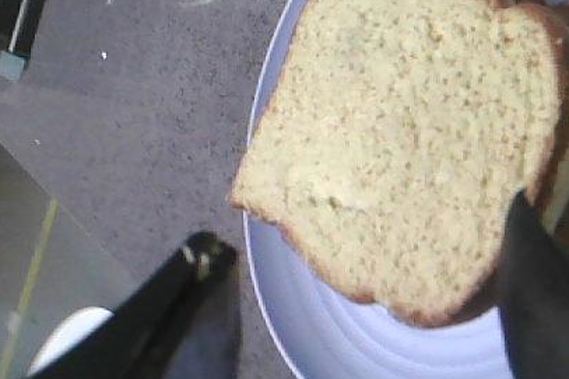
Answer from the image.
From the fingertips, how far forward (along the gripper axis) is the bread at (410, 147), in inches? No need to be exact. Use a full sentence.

Along the tool axis, the bread at (410, 147) sits beyond the tool tip by 4 inches.

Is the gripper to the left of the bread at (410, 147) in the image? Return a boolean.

true

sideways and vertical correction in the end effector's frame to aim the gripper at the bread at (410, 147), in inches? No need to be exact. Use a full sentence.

In the end effector's frame, pointing the fingers straight at the bread at (410, 147) calls for a shift of 1 inch right and 1 inch down.

